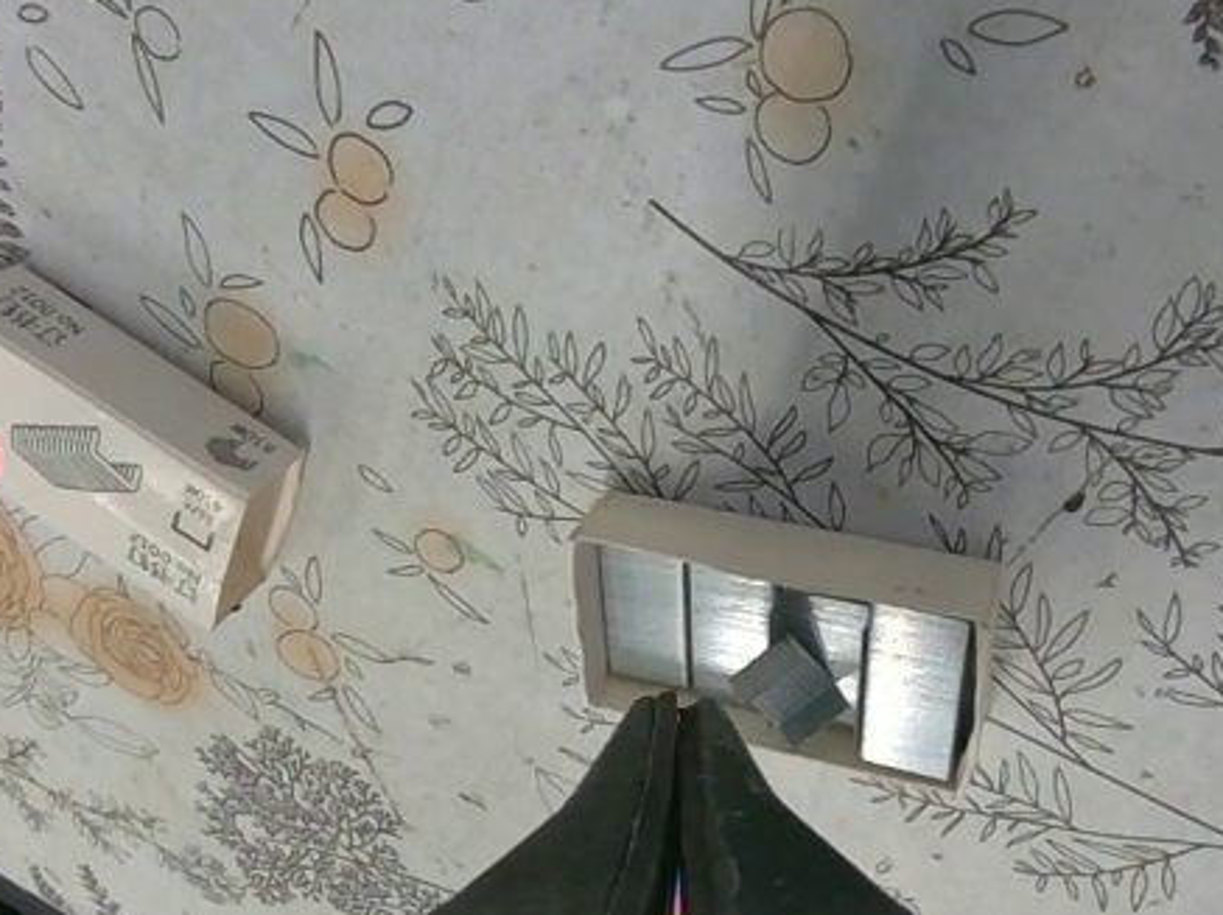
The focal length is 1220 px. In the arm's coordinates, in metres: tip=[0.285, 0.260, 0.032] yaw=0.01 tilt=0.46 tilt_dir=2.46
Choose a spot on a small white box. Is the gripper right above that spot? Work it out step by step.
Small white box: pixel (76, 421)
Where the gripper would land: (724, 640)
Error right in the picture ≈ -0.099 m
Error up in the picture ≈ 0.018 m
Picture right, in the arm's axes = (cos(yaw), sin(yaw)) = (cos(0.01), sin(0.01)) = (1.000, 0.010)
Picture up, in the arm's axes = (-sin(yaw), cos(yaw)) = (-0.010, 1.000)
Move = error right × picture right + error up × picture up = -0.099 × (1.000, 0.010) + 0.018 × (-0.010, 1.000) = (-0.099, 0.017) m
Goal = tip + move = (0.285, 0.260) + (-0.099, 0.017) = (0.186, 0.277) m
Distance to move = √((-0.099)² + 0.017²) = 0.100 m
Lined up (within 0.02 m)? 0.100 ≥ 0.02, so no
